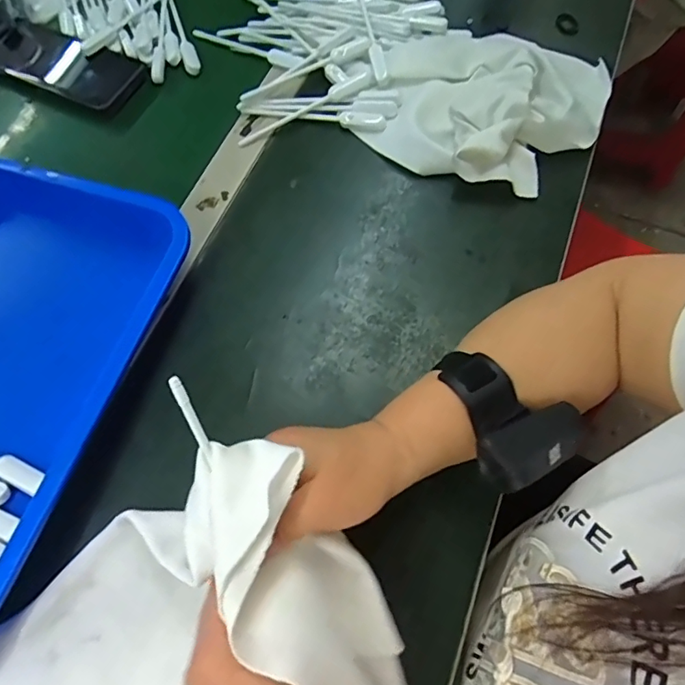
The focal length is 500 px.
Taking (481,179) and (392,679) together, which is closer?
(392,679)

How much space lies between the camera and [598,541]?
0.865 ft

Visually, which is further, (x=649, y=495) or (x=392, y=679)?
(x=392, y=679)

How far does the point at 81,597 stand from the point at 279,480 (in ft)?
0.63

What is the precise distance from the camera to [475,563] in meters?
0.34

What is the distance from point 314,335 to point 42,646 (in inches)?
10.70

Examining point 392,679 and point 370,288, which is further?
point 370,288

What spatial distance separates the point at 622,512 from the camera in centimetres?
25.8

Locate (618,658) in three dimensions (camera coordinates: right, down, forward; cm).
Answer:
(12.3, 14.0, 22.2)

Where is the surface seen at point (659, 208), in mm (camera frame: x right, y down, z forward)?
(822, -347, 1268)

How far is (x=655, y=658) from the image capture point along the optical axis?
0.21m

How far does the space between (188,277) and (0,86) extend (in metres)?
0.33

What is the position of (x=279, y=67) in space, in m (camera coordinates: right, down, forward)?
(-0.066, -0.291, 0.525)

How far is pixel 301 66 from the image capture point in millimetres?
511

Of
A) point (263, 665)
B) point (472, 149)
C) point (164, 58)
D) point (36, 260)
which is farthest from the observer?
point (164, 58)

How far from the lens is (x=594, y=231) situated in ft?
2.52

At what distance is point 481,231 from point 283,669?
36.9 centimetres

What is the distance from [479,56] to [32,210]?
0.45 meters

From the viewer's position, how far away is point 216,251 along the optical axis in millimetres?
432

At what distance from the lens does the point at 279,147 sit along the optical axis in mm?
484

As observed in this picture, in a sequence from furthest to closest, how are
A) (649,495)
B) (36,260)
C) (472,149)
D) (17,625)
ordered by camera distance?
1. (36,260)
2. (472,149)
3. (17,625)
4. (649,495)

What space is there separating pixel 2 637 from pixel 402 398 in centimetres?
29.6

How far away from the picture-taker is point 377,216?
1.471 feet
